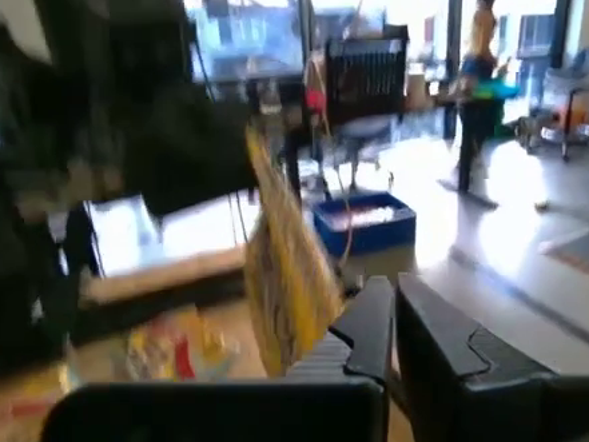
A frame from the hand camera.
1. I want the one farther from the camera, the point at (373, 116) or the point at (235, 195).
The point at (373, 116) is further away.
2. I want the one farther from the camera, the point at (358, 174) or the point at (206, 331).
The point at (358, 174) is further away.
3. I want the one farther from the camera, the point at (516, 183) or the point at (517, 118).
The point at (517, 118) is further away.
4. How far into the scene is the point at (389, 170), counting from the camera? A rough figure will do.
Approximately 362 cm.
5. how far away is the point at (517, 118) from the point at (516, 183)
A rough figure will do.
Roughly 138 cm.
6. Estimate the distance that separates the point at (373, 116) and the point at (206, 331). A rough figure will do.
I'd say 195 cm.
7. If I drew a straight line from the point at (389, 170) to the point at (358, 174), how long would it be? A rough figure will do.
27 cm
